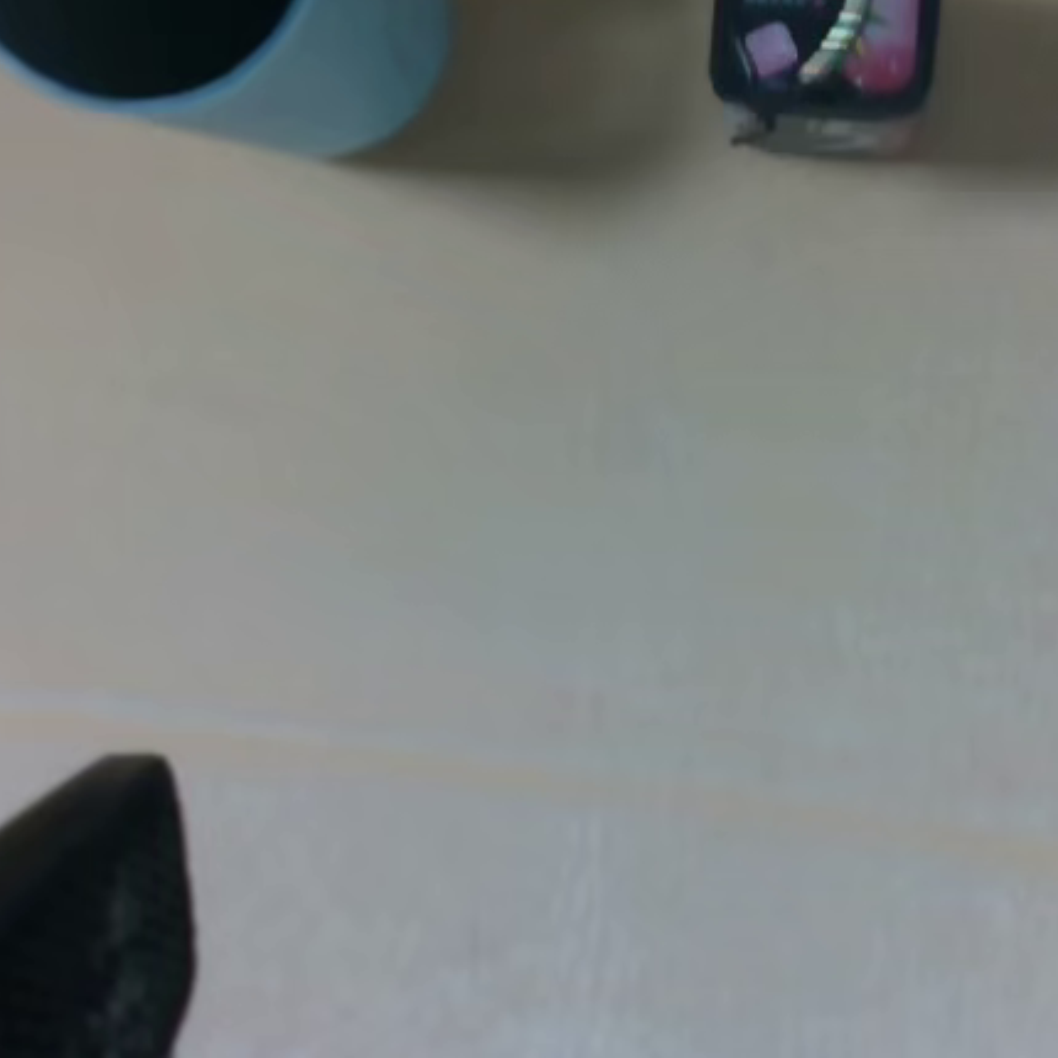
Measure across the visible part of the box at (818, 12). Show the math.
Real size ≈ 4.0 cm
Edge pixels: (715, 6), (939, 21)
Size in pixels = √((939 - 715)² + (21 - 6)²) = 225 px
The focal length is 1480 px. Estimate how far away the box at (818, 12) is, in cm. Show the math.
Depth = focal length · real size / size in pixels = 1480 · 4.0 / 225 = 26.3 cm
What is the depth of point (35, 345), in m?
0.37
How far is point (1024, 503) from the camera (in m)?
0.35
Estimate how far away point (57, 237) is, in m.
0.37
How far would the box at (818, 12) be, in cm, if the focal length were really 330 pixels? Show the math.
Depth = focal length · real size / size in pixels = 330 · 4.0 / 225 = 5.9 cm
